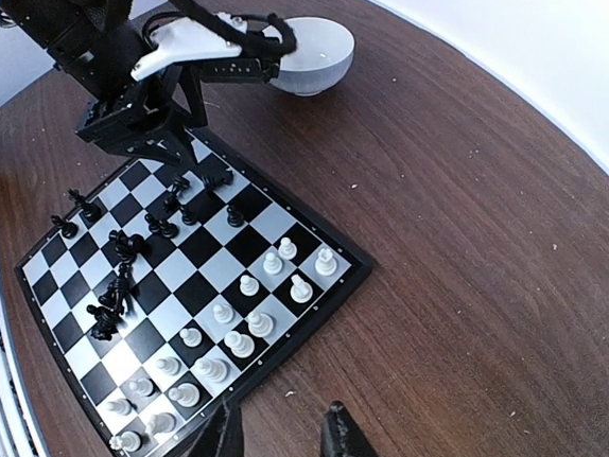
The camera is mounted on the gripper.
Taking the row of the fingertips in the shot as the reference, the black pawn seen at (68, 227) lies above it.
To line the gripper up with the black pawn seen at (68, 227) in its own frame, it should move 23 centimeters left and 6 centimeters down.
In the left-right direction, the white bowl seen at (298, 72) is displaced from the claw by 2 centimeters right.
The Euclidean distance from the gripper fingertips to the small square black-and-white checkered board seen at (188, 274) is 24 centimeters.
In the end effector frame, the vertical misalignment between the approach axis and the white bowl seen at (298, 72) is 9 centimeters up.
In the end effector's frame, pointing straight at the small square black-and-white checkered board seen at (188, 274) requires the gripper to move down.
